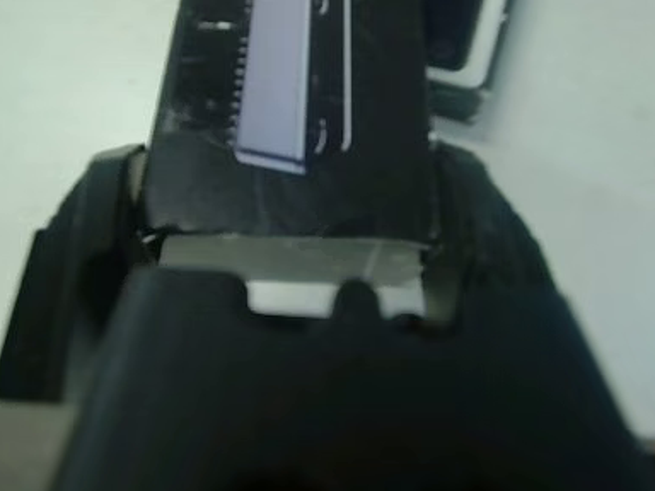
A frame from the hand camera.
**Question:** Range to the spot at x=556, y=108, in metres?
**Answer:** Approx. 0.189 metres.

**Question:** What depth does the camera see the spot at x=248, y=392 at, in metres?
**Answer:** Approx. 0.049 metres.

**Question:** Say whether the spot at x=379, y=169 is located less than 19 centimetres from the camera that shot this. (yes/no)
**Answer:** Yes.

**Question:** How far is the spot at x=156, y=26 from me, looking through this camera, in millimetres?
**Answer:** Approx. 211 millimetres.

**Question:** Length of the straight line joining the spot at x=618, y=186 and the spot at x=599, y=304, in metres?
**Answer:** Approx. 0.043 metres.

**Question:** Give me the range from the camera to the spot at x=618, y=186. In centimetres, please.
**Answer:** Approx. 18.0 centimetres.

